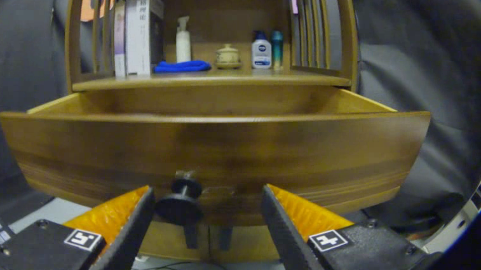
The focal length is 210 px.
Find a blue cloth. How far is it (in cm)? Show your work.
Pixel: (194, 66)
Opposite edges: (156, 67), (210, 66)
Size in the image = sqrt((210 - 156)^2 + (67 - 66)^2) = 54 px
Physical size: about 14.4 cm
Depth = focal length * physical size / size in the image = 210 * 14.4 / 54 = 56.0 cm
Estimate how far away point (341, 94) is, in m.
0.310
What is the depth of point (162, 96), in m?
0.388
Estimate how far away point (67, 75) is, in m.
0.321
